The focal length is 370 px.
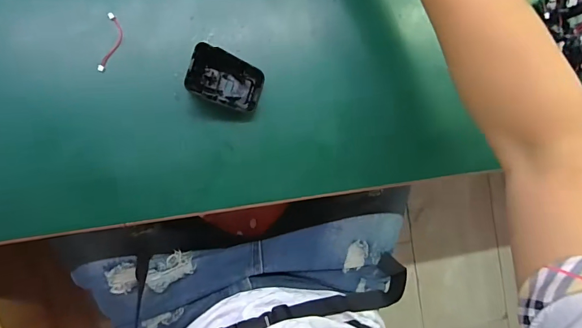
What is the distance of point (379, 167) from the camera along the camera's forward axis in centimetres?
40.3

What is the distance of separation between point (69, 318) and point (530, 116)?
0.863 m

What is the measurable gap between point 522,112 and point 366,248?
0.265m

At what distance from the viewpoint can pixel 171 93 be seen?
34.2 cm

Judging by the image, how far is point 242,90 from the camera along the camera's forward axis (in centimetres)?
35.4

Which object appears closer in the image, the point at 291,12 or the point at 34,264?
the point at 291,12

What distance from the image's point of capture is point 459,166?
409 mm

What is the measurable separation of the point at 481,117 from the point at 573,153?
7.3 cm

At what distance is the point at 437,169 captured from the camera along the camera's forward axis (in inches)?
16.50

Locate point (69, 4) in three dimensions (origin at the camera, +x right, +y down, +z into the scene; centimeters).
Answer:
(-19.2, -13.8, 32.0)

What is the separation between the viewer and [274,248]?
473mm

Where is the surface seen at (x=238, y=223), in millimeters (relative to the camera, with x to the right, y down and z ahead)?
(-87, 99, 616)

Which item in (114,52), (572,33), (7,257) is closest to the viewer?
(114,52)

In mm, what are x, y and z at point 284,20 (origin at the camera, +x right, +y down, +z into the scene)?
(-6, -141, 360)

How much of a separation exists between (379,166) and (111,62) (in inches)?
11.21

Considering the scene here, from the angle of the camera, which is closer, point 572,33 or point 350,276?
point 572,33

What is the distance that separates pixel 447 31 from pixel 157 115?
26.4 cm

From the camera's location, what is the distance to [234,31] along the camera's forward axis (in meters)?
0.351

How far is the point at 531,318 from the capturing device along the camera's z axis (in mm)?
237

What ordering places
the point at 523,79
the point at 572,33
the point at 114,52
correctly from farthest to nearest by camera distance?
the point at 572,33 > the point at 114,52 > the point at 523,79

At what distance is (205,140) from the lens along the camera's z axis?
13.87 inches

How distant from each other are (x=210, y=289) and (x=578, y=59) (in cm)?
49.0

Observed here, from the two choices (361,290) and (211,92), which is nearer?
(211,92)
